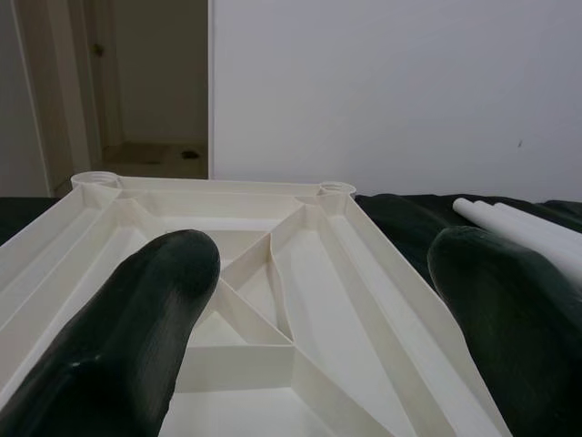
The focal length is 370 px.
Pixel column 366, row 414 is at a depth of 19 cm.
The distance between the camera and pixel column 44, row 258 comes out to 33 cm.
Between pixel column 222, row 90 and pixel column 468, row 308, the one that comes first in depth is pixel column 468, row 308.
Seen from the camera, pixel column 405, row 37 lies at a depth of 52 cm.
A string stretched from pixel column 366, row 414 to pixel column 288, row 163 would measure 42 cm.
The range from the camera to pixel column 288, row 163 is 56 cm.
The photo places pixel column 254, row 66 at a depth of 50 cm.
